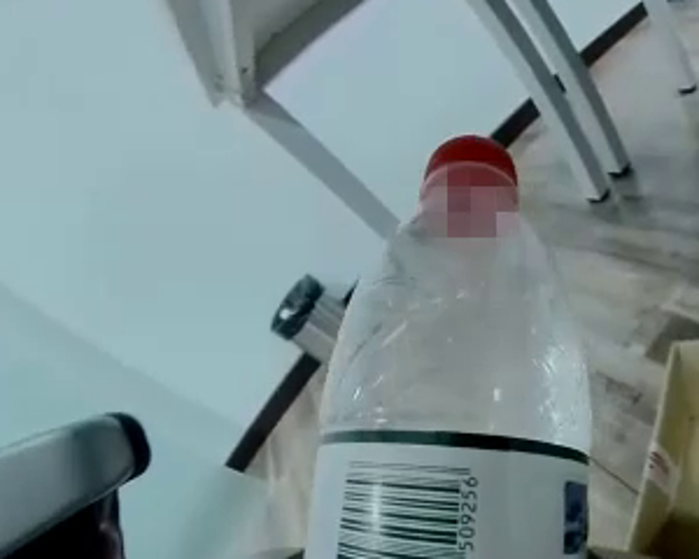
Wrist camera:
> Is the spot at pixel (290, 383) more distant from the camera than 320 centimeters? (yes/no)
No
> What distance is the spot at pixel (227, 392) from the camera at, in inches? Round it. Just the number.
56
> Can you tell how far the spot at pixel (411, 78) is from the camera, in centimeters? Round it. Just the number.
134
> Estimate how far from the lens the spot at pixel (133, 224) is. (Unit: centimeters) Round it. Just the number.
126
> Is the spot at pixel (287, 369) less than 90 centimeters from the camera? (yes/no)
No
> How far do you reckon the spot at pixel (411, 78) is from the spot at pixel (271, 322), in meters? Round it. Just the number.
1.04
